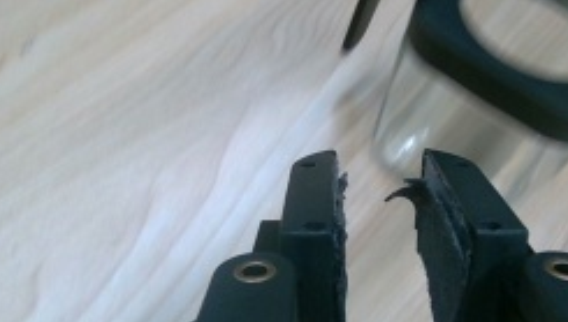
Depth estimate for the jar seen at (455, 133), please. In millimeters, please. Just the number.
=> 179
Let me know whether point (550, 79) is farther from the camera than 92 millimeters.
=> Yes
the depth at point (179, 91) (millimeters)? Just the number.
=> 246
